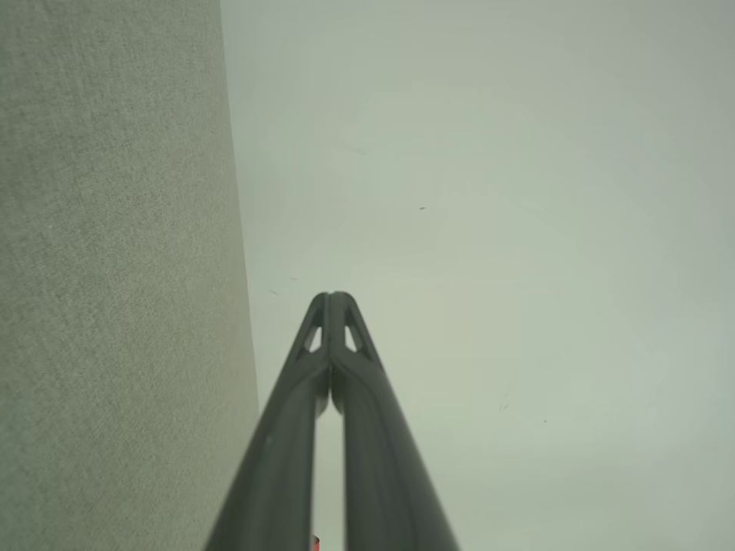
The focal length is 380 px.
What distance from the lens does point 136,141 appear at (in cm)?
15.7

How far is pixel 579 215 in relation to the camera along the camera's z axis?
581mm

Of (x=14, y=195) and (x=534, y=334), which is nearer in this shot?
(x=14, y=195)

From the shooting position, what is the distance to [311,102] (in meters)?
0.49

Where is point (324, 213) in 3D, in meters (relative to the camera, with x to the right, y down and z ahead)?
(-0.069, -0.097, 0.580)

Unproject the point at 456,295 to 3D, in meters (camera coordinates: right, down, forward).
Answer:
(0.148, 0.034, 0.656)

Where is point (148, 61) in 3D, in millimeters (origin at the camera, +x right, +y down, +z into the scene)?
(-103, -101, 160)

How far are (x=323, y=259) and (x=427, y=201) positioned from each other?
0.629ft

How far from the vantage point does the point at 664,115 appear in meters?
0.51

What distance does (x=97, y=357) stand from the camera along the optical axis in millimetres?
149

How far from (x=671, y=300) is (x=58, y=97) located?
81.6cm

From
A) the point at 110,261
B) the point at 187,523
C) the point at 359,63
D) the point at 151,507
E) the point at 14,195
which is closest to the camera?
the point at 14,195

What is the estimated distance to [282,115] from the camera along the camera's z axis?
0.50m

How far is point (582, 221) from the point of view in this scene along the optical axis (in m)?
0.59

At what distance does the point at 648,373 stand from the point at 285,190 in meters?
0.73

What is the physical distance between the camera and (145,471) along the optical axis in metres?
0.20

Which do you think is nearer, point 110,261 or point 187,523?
point 110,261

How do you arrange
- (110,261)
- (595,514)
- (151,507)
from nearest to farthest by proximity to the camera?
(110,261), (151,507), (595,514)

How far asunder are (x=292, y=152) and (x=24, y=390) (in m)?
0.47

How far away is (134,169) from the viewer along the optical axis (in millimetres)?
159

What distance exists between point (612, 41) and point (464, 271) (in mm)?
355

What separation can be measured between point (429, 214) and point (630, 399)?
55.5cm

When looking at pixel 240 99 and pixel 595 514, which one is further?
pixel 595 514
